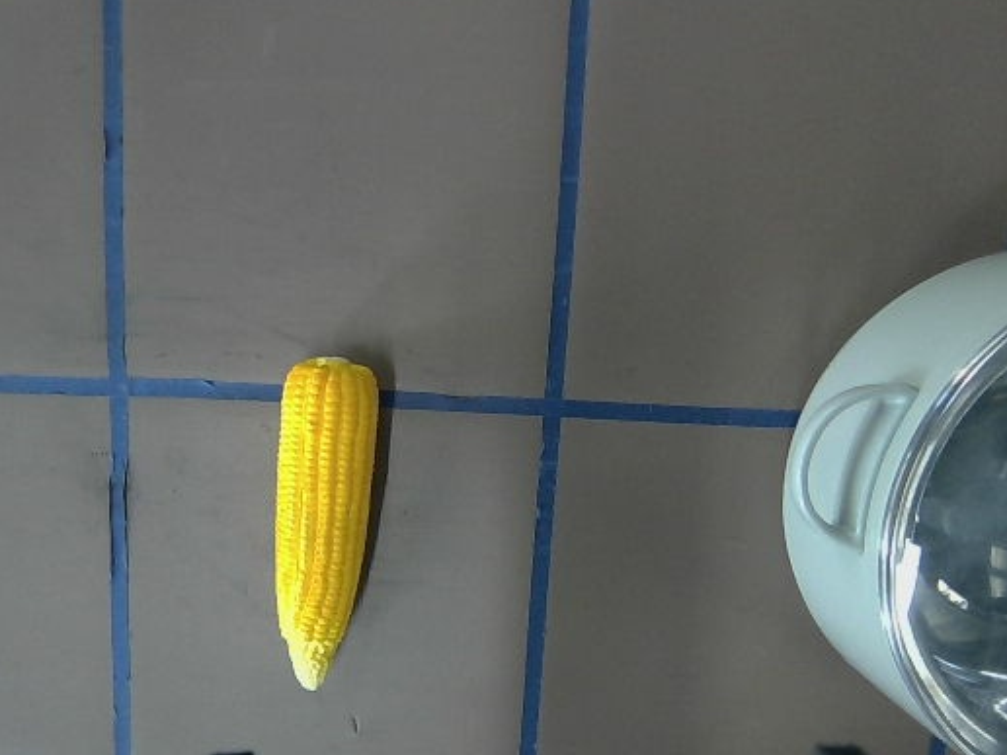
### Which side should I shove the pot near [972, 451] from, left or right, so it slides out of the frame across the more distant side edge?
right

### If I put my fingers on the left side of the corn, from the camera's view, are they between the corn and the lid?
no

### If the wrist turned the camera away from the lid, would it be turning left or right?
left

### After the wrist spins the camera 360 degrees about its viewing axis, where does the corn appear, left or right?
left

